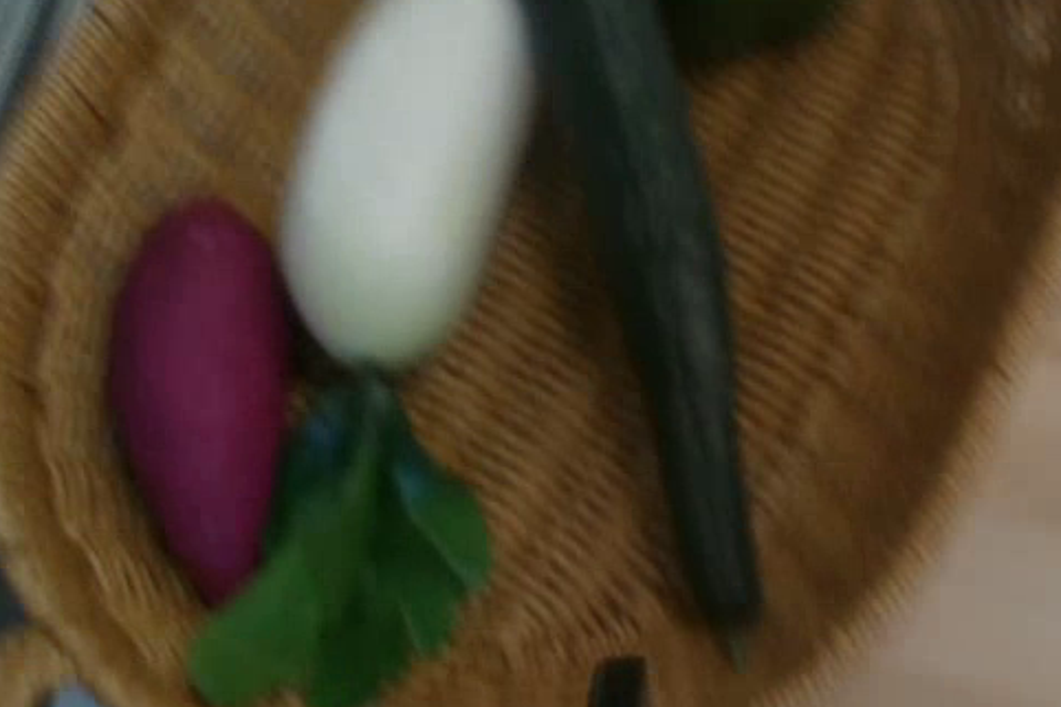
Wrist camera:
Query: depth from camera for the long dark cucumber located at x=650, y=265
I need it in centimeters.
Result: Depth: 36.1 cm.
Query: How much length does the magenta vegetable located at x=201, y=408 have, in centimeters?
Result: Looks like 11.1 cm.
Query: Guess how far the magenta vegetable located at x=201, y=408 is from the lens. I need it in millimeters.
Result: I'd say 358 mm.
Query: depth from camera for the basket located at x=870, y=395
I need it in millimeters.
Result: Roughly 386 mm from the viewpoint.
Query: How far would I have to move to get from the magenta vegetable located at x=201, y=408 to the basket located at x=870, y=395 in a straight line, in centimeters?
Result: I get 18.5 cm.
